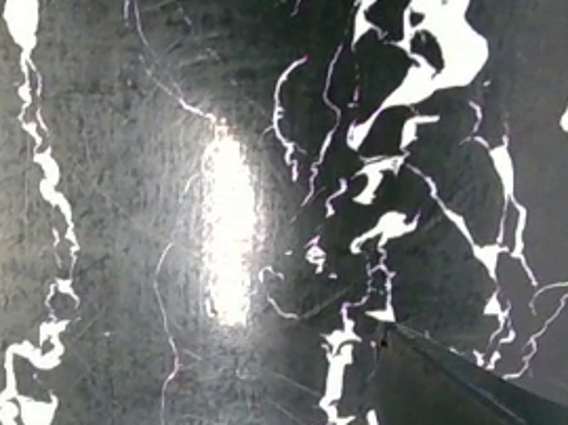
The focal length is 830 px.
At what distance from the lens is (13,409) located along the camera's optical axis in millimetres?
308

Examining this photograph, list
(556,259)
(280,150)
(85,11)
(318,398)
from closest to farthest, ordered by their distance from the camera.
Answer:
(85,11), (280,150), (556,259), (318,398)

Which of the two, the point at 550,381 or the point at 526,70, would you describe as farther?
the point at 550,381

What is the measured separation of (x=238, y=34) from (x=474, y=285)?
118mm

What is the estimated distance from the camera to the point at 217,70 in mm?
258

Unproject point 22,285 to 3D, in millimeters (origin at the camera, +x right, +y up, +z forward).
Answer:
(-94, -26, 285)

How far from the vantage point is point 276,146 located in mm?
269

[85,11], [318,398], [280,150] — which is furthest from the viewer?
[318,398]

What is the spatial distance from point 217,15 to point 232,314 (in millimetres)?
105

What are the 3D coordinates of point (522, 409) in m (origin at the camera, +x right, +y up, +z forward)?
(0.029, -0.024, 0.107)

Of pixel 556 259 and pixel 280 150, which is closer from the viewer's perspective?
pixel 280 150

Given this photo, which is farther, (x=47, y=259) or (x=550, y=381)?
(x=550, y=381)

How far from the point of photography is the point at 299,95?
0.26 metres

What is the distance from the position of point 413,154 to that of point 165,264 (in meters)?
0.09

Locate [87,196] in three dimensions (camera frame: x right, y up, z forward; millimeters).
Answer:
(-67, 5, 273)

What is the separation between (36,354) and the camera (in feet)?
0.98

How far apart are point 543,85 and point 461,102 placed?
0.02 metres

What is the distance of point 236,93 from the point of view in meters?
0.26

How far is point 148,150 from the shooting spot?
26.7 cm

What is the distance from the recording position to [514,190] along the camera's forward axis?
0.918 feet

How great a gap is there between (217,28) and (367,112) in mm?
54

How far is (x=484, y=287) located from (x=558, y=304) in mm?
26

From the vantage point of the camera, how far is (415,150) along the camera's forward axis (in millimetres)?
272
